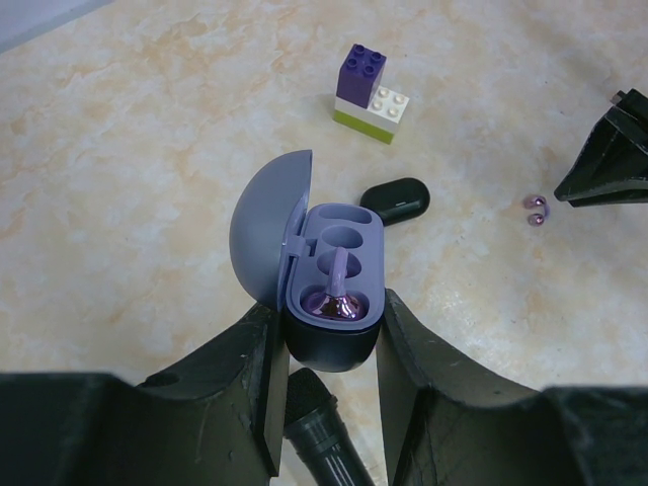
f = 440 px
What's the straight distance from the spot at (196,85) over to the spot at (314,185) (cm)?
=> I get 16.6 cm.
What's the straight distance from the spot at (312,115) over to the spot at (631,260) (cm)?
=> I get 34.4 cm.
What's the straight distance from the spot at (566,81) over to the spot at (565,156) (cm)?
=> I get 9.8 cm.
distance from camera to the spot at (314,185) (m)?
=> Approximately 0.423 m.
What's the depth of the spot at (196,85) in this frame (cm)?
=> Close to 45.4 cm.
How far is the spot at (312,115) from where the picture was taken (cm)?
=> The spot at (312,115) sits about 44.9 cm away.
